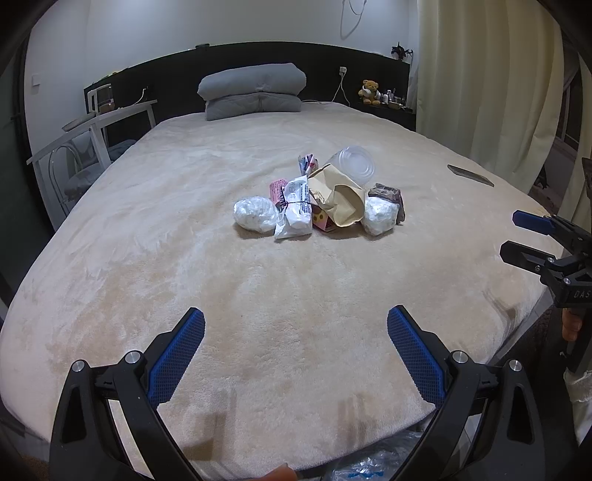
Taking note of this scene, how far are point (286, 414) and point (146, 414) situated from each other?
14.8 centimetres

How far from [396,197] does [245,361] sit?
0.28 m

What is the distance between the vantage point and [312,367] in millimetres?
181

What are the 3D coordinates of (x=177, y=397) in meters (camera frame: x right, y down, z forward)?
(-0.102, 0.129, 0.145)

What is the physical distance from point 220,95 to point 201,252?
1.32 m

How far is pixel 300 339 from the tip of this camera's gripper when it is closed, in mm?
81

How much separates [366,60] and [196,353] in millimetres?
2352

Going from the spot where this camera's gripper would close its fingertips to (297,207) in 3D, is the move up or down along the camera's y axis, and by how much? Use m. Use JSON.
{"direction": "up", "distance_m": 0.087}

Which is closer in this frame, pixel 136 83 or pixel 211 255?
pixel 211 255

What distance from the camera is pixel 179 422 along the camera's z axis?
5.15 inches

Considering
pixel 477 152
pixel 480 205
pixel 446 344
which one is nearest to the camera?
pixel 446 344

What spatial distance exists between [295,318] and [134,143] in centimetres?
184.8

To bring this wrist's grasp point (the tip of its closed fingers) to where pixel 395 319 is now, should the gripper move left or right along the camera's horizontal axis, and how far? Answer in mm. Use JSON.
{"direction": "right", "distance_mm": 49}

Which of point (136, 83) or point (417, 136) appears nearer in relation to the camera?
point (417, 136)

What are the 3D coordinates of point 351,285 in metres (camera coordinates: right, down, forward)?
(0.057, 0.040, 0.235)

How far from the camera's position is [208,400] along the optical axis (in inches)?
5.89

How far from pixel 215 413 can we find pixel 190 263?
0.555 feet

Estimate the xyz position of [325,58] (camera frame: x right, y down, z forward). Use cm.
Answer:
(23.6, -159.3, 142.7)

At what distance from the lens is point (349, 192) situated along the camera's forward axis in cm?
27.3

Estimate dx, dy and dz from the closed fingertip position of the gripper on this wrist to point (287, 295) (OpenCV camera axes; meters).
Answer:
(-0.010, 0.013, 0.095)

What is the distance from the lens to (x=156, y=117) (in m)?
1.37

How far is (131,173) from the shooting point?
51.9 cm

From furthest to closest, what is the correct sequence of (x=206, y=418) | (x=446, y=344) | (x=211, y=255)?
(x=211, y=255), (x=446, y=344), (x=206, y=418)

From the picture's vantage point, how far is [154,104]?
4.224 ft

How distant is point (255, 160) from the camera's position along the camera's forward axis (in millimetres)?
501

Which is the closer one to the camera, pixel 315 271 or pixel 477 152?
pixel 315 271

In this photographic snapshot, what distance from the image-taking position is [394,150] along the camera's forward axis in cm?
62.7
